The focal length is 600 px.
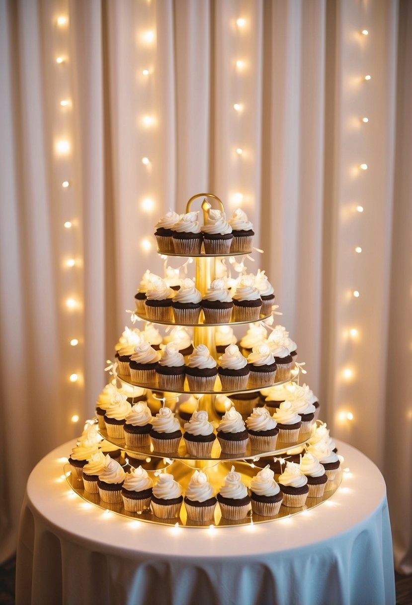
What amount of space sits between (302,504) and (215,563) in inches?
16.7

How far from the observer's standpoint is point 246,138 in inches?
113

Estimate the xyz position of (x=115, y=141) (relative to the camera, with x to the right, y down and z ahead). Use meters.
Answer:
(-0.43, -0.76, 2.80)

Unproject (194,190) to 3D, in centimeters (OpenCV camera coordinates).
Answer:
(-5, -53, 286)

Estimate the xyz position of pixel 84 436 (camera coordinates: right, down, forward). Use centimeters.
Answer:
(-48, 52, 233)

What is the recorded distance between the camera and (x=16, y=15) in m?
2.74

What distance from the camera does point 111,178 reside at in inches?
115

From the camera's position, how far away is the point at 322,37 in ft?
9.23

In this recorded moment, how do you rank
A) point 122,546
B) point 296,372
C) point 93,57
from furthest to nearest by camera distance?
point 93,57 > point 296,372 > point 122,546

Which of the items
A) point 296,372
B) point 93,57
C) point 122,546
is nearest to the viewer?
point 122,546

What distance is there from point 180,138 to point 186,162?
0.12 meters

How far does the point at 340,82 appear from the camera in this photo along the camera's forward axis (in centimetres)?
285

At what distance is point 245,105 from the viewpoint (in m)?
2.86

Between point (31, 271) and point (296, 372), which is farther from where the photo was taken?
point (31, 271)

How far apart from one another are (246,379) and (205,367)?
0.16m

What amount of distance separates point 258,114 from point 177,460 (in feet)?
5.36

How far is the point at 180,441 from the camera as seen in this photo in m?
2.15

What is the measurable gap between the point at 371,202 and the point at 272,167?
52cm

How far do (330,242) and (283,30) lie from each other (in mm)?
1041

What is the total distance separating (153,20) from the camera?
9.06 feet

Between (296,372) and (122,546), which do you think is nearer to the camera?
(122,546)

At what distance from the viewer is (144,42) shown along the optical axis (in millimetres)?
2781

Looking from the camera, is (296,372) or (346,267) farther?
(346,267)
